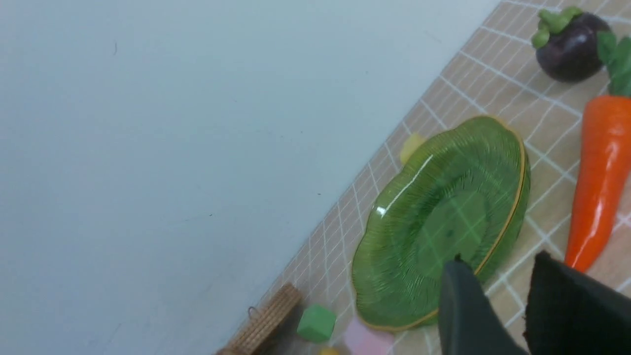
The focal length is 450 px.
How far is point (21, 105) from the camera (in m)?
0.703
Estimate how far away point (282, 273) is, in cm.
92.4
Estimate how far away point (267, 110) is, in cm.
77.1
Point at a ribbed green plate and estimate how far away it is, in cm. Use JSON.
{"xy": [443, 197], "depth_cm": 52.5}
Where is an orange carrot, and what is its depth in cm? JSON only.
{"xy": [599, 162], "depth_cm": 31.7}
